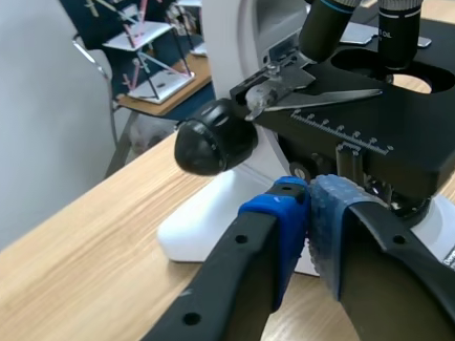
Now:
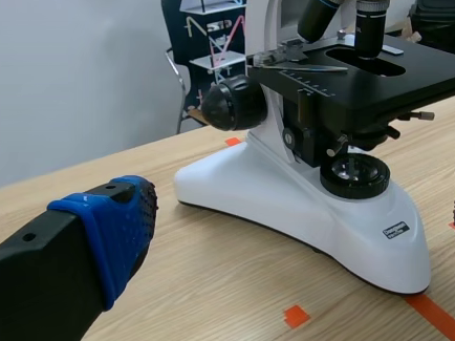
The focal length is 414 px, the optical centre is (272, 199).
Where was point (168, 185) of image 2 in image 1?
[147, 236]
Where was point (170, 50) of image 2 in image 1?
[77, 37]
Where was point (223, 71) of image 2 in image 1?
[146, 48]
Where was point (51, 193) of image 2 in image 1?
[6, 286]
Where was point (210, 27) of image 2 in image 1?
out of view
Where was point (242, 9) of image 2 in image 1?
out of view
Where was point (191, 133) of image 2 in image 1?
[148, 154]
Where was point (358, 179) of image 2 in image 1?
[399, 207]
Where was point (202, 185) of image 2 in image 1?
[198, 239]
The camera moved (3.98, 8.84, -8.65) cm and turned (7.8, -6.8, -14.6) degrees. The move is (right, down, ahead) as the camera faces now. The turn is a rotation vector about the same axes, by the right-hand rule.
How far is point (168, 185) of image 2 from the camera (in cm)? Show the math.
Same point in image 1: (147, 236)
Lens distortion: small
Corrected for the turn = (147, 236) rotated by (-7.8, 6.8, 14.6) degrees = (185, 265)
Shift in y = 265 − 185 = 80 px
Pixels from centre = 265 − 199 = 66 px
Depth = (focal length × move down − pixels from centre × move ahead) / shift = (414 × 8.84 − 66 × (-8.65)) / 80 = (3659.76 − (-570.9)) / 80 = 4230.66 / 80 = 52.9 cm
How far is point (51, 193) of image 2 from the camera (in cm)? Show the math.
Same point in image 1: (6, 286)
Lens distortion: small
Corrected for the turn = (6, 286) rotated by (-7.8, 6.8, 14.6) degrees = (45, 276)
Shift in y = 276 − 193 = 83 px
Pixels from centre = 276 − 199 = 77 px
Depth = (focal length × move down − pixels from centre × move ahead) / shift = (414 × 8.84 − 77 × (-8.65)) / 83 = (3659.76 − (-666.05)) / 83 = 4325.81 / 83 = 52.1 cm
